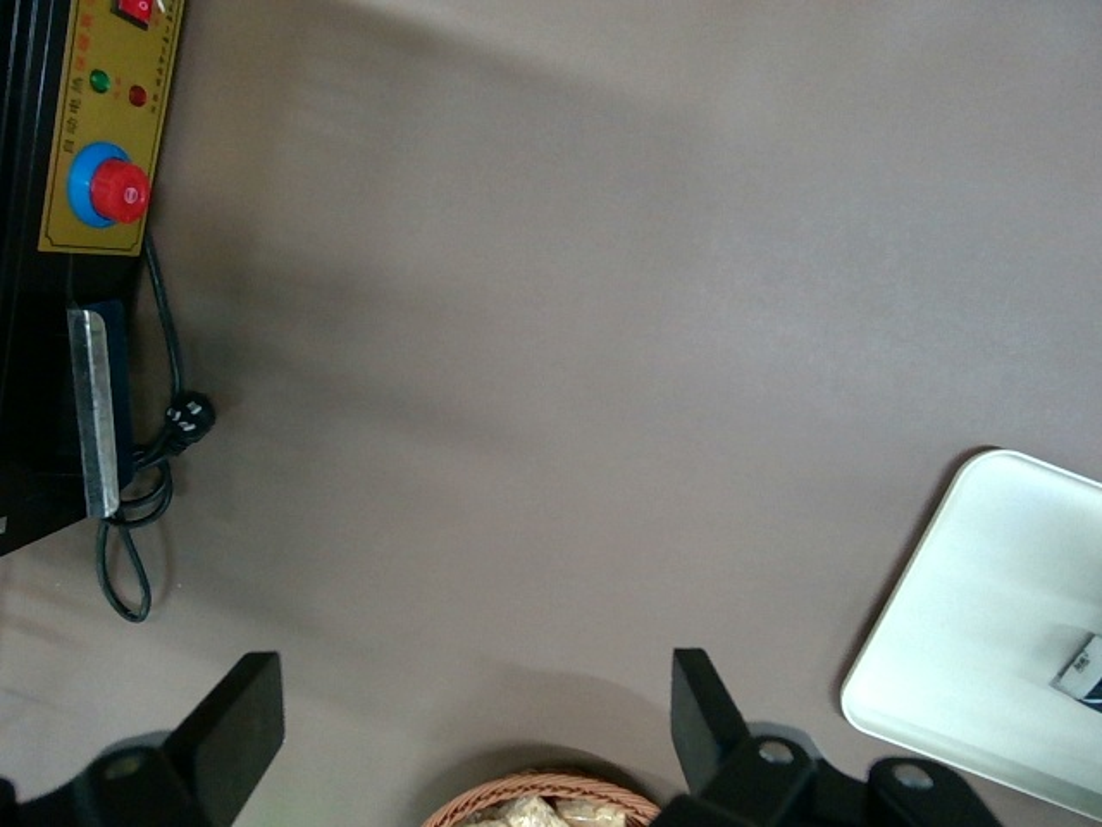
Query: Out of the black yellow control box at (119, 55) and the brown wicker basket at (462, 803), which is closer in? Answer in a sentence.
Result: From the camera's viewpoint, the closer of the black yellow control box at (119, 55) and the brown wicker basket at (462, 803) is the black yellow control box.
